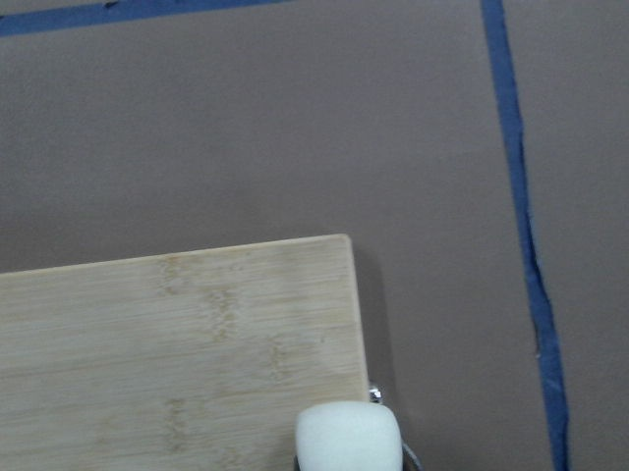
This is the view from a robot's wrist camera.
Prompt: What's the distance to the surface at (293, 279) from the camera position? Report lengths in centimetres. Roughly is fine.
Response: 18 cm.

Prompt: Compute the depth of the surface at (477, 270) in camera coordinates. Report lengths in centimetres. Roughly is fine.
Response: 20 cm.

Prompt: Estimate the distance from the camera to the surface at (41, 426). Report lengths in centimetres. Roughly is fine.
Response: 18 cm.

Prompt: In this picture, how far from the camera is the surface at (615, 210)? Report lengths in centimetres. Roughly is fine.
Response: 21 cm.

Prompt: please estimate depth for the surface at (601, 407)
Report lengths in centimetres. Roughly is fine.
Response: 20 cm.

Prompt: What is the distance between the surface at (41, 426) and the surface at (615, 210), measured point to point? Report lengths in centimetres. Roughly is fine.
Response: 26 cm.

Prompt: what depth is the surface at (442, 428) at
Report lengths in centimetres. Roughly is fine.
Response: 19 cm.

